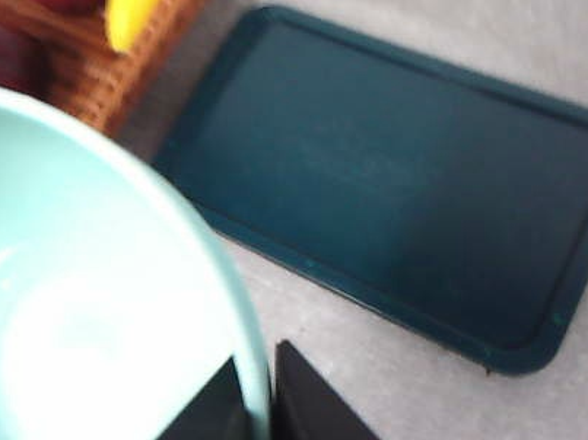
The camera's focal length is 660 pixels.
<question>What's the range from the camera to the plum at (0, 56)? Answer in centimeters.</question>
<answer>41.1 cm.</answer>
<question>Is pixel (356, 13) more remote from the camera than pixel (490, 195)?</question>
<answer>yep</answer>
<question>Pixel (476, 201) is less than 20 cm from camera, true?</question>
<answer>nope</answer>
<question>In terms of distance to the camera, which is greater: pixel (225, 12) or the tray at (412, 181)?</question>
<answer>Pixel (225, 12), it's more distant.</answer>
